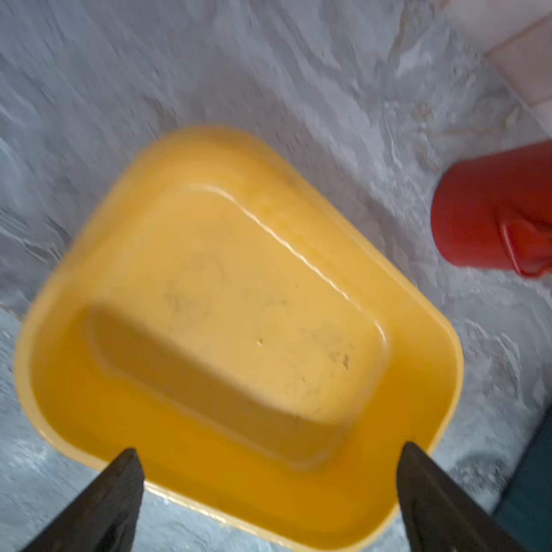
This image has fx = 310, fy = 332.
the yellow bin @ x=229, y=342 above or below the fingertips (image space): above
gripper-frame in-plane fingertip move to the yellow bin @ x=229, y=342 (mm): 29 to the left; 49 down
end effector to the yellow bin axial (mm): 119
